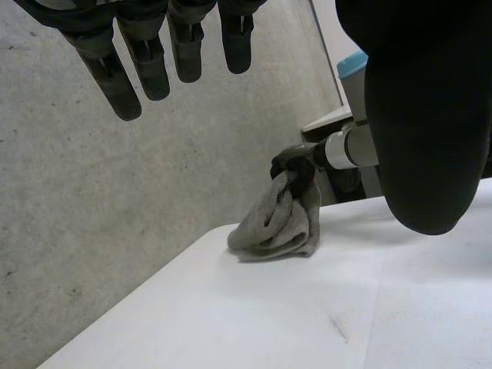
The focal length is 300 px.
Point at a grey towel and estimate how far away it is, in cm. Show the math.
Location: (280, 226)
Opposite edges: (258, 260), (317, 186)
Size in pixels = √((317 - 258)² + (260 - 186)²) = 95 px
True size ≈ 18.5 cm
Distance from the camera = focal length · true size / size in pixels = 300 · 18.5 / 95 = 58.4 cm
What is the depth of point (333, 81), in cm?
251.6
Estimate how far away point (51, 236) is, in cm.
58.1
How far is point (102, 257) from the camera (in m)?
0.655
